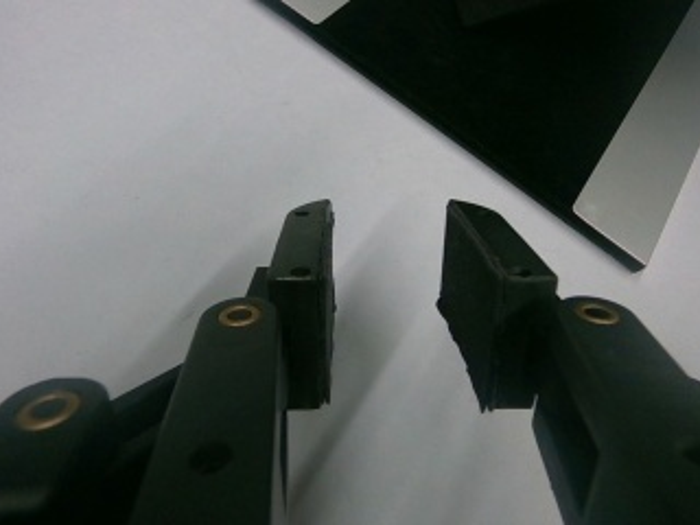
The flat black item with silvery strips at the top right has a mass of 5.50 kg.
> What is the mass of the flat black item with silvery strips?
Its mass is 5.50 kg.
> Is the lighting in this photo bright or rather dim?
Rather dim
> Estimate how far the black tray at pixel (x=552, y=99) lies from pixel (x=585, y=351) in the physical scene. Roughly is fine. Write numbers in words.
Fourteen centimetres.
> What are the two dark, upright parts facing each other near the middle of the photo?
Gripper fingers
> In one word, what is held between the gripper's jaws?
Nothing
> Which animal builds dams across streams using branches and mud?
The beaver
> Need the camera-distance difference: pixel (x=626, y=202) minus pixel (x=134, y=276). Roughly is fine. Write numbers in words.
Four centimetres.
